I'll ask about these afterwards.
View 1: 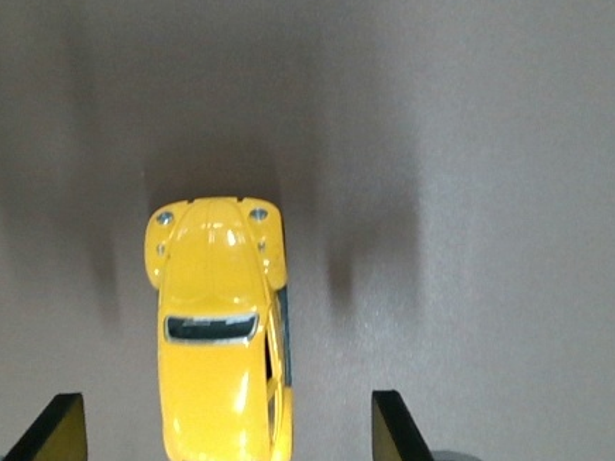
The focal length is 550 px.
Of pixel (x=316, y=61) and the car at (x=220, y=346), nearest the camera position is the car at (x=220, y=346).
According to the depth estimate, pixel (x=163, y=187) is 19 cm from the camera.
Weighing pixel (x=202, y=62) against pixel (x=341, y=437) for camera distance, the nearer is pixel (x=202, y=62).
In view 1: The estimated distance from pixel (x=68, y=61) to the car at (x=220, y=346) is 11 cm.
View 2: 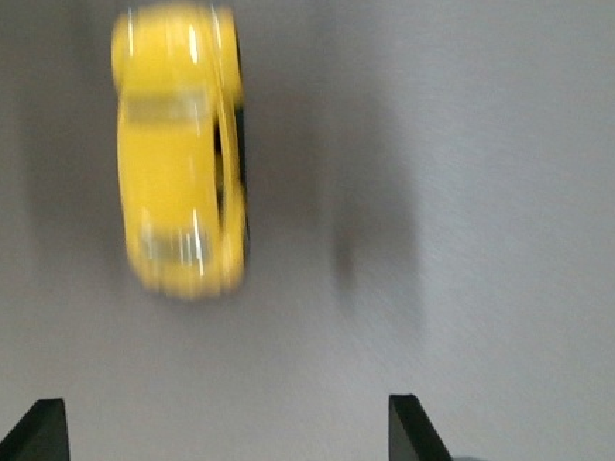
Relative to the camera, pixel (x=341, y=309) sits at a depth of 22 cm.
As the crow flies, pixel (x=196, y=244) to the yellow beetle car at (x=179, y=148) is 3 cm.
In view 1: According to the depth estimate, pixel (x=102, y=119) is 18 cm from the camera.
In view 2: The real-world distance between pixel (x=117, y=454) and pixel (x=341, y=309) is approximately 12 cm.
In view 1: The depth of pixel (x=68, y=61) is 18 cm.
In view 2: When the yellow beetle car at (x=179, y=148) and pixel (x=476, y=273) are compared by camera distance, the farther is pixel (x=476, y=273).
